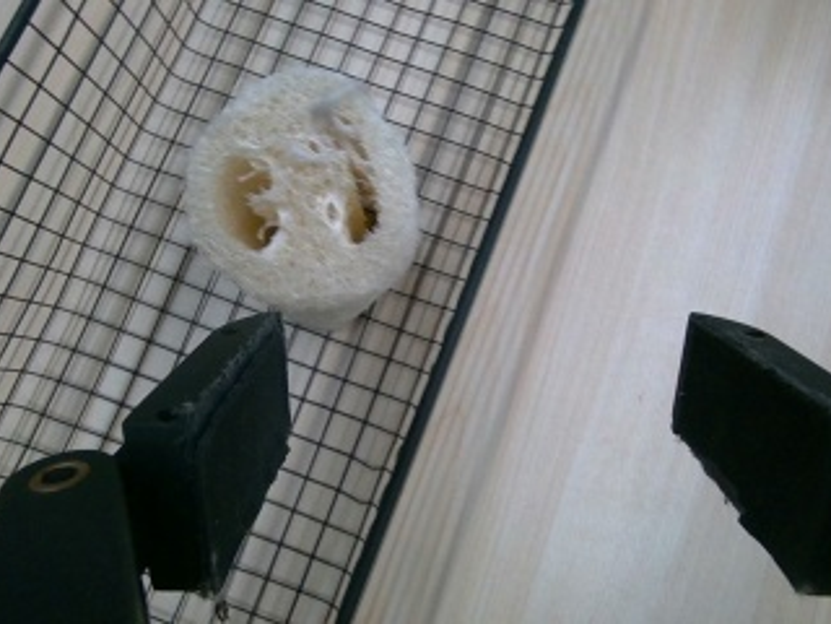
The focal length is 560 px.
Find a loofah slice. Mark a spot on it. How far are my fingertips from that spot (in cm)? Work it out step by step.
Where the fingertips would meet: at (485, 344), depth ≈ 11.2 cm
Loofah slice: at (302, 196), depth ≈ 14.6 cm
Forward = object depth − fingertip depth = 14.6 − 11.2 = 3.4 cm
Right of the fingertips ≈ -4.4 cm
Down from the fingertips ≈ -3.6 cm
Total distance = √(forward² + right² + down²) = √(3.4² + (-4.4)² + (-3.6)²) = 6.6 cm
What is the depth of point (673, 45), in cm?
24.2
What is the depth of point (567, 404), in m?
0.218
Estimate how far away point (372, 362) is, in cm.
21.9
